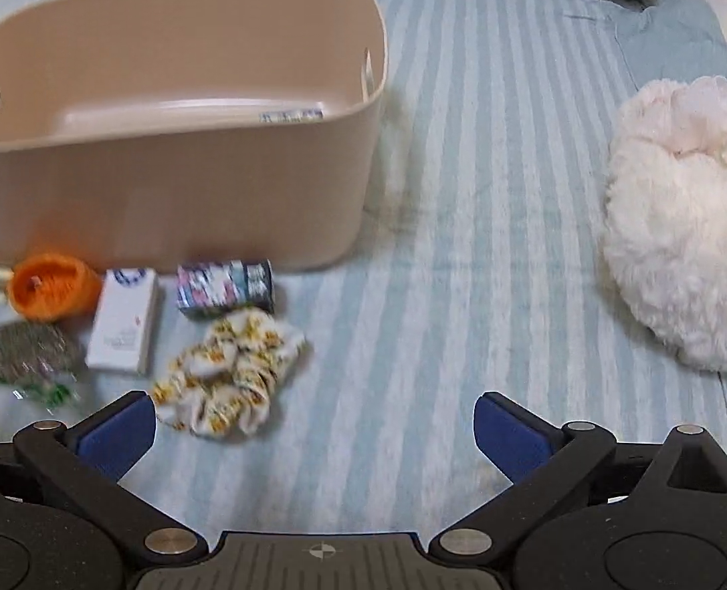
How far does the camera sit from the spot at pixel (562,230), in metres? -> Somewhere near 0.317 metres.
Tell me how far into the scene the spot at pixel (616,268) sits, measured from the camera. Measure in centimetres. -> Its depth is about 25.6 centimetres.
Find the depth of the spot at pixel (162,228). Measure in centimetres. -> Looks like 24.4 centimetres.
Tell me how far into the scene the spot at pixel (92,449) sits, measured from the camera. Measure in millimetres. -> Depth: 92 millimetres.
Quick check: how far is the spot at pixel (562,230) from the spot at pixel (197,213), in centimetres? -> I get 23.2 centimetres.
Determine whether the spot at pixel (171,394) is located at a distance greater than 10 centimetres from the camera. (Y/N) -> Y.
